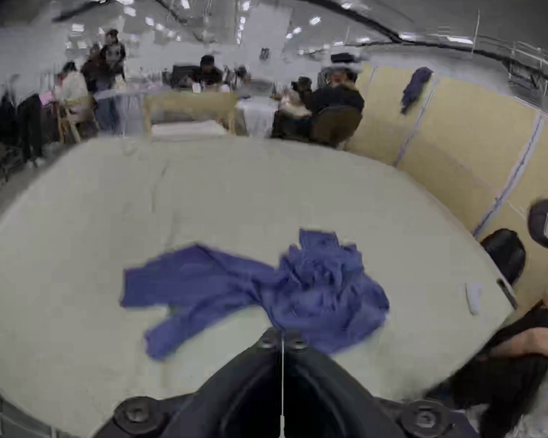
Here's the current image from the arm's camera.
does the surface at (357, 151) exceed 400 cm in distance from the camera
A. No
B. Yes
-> A. No
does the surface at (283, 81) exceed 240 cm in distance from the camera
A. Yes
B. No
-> A. Yes
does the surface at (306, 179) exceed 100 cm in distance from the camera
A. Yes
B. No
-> B. No
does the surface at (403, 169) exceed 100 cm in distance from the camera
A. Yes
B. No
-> A. Yes
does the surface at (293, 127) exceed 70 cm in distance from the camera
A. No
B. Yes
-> B. Yes
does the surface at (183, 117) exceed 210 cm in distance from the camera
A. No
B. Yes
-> A. No
